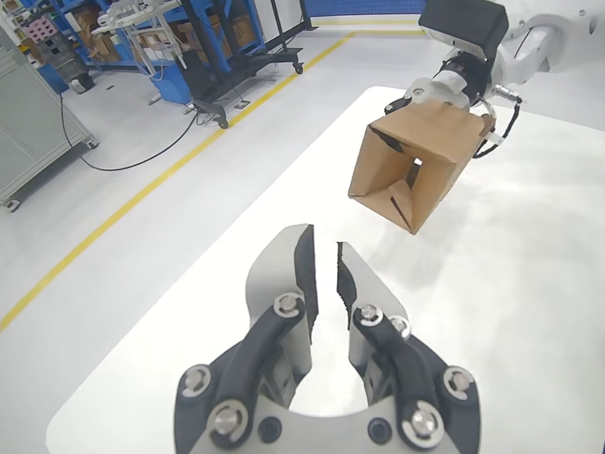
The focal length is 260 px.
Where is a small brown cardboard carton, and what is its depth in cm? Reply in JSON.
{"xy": [415, 151], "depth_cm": 21.7}
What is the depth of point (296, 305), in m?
0.092
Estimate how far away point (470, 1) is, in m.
0.189
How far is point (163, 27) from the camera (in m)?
1.850
